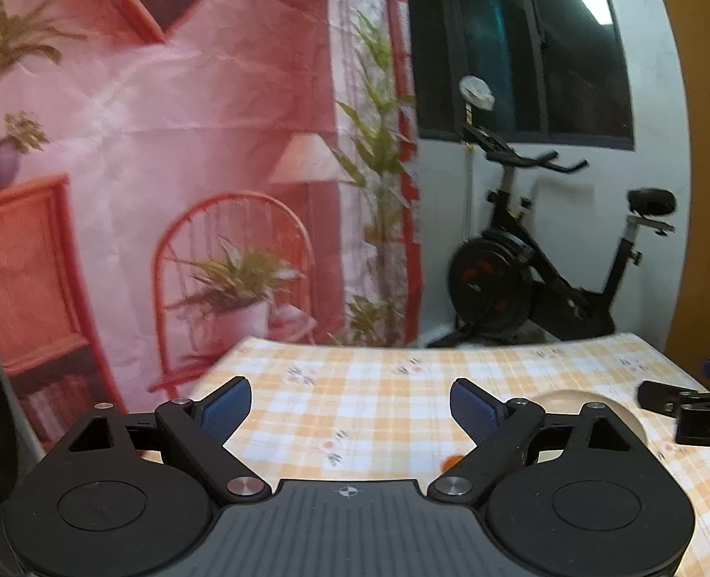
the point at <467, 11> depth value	157.3 cm
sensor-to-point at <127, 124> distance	47.7 cm
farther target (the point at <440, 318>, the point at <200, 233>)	the point at <440, 318>
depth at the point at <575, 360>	55.2 cm
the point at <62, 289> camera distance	44.0 cm
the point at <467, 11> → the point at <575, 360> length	211.1 cm
